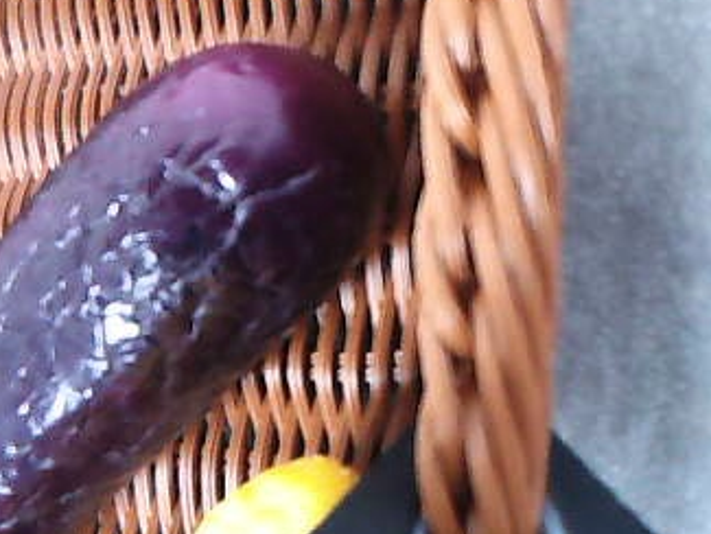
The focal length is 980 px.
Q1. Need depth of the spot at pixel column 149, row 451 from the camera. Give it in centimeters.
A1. That's 16 cm.

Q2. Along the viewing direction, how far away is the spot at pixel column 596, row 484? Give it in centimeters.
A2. I'd say 10 cm.

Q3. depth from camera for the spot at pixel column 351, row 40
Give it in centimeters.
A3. Somewhere near 16 cm.

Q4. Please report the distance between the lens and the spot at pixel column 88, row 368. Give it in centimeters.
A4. Roughly 15 cm from the viewpoint.

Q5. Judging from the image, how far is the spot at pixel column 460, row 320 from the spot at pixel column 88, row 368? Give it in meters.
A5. Around 0.07 m.

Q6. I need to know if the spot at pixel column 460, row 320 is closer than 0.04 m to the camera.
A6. nope

